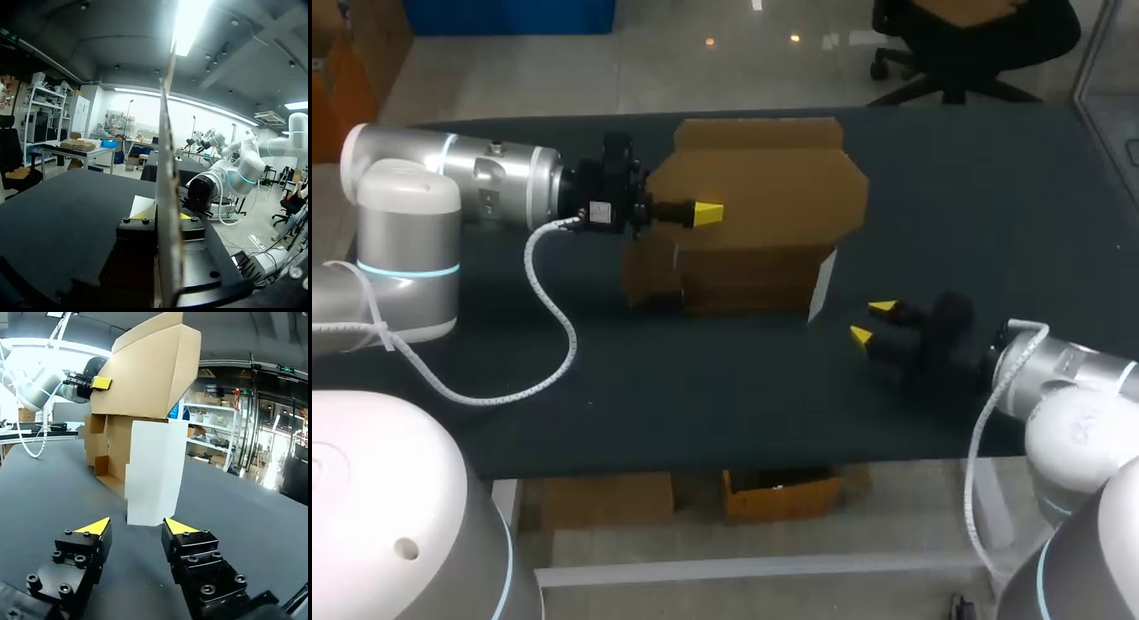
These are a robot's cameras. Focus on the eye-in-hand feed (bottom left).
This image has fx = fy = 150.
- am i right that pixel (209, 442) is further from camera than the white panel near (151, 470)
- yep
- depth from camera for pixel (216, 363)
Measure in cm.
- 258.9 centimetres
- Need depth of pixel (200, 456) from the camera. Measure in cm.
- 304.9 centimetres
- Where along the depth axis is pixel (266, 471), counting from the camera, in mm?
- 3226 millimetres
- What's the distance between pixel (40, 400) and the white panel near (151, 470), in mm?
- 461 millimetres
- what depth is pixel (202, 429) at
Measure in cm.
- 288.0 centimetres
